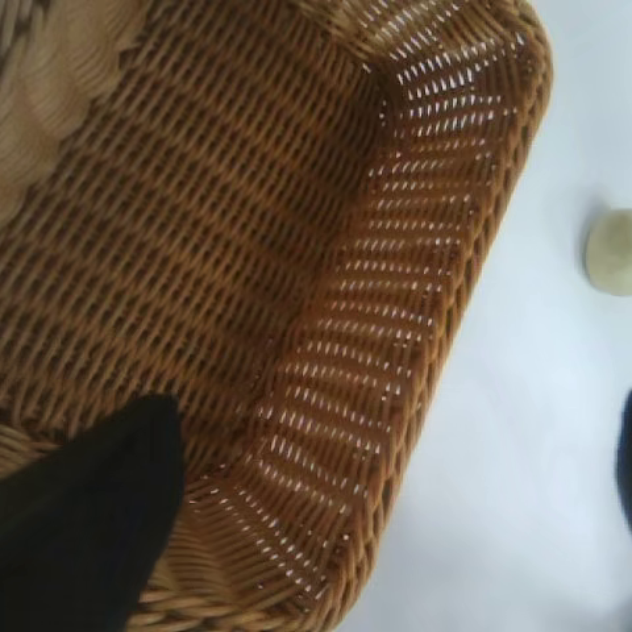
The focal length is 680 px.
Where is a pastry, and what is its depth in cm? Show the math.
Location: (624, 252)
Edge pixels: (626, 210), (626, 295)
Size in pixels = 295 − 210 = 85 px
Physical size ≈ 5.9 cm
Distance from the camera = focal length × physical size ÷ size in pixels = 680 × 5.9 ÷ 85 = 47.2 cm
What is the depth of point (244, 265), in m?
0.303
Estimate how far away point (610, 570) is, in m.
0.487
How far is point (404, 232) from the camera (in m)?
0.309
